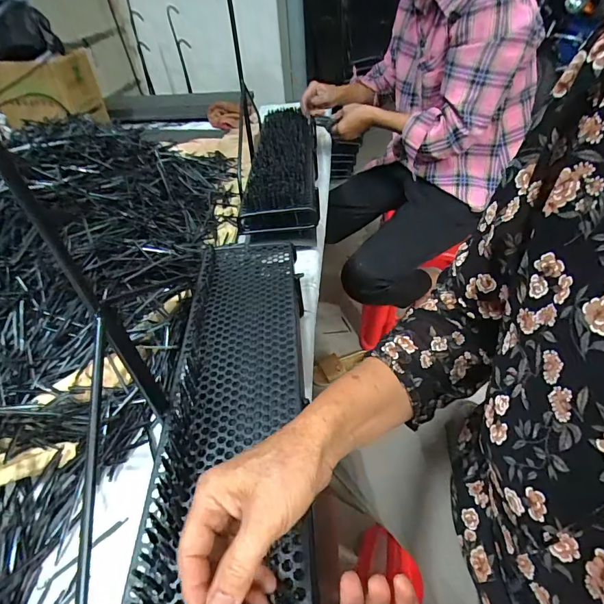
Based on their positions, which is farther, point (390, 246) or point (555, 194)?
point (390, 246)

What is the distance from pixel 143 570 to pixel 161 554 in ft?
0.05

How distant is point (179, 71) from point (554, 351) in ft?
7.82

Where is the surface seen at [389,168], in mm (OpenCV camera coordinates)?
(245, -374, 1116)

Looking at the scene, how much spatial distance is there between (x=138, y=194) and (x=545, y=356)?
0.78m

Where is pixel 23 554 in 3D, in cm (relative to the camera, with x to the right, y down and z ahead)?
(-27.5, 24.9, 39.3)

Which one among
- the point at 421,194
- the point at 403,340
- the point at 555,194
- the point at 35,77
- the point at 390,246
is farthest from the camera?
the point at 35,77

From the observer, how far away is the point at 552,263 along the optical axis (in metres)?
0.24

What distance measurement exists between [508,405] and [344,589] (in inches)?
6.44

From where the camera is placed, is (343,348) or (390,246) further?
(343,348)

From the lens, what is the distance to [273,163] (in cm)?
84.2

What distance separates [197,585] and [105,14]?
7.241ft

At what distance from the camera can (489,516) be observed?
1.172 ft

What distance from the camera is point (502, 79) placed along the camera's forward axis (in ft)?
2.73

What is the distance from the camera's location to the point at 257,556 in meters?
0.23

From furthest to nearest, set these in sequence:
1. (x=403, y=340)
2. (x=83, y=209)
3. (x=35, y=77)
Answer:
(x=35, y=77), (x=83, y=209), (x=403, y=340)

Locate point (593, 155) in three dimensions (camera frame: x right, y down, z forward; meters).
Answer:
(0.158, -0.079, 0.215)

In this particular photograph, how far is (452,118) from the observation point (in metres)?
0.91

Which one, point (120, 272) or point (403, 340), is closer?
point (403, 340)

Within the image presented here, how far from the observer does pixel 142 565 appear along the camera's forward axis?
11.95 inches

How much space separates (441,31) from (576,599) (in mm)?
1016

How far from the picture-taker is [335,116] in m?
1.04

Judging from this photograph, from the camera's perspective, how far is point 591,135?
21.5 centimetres
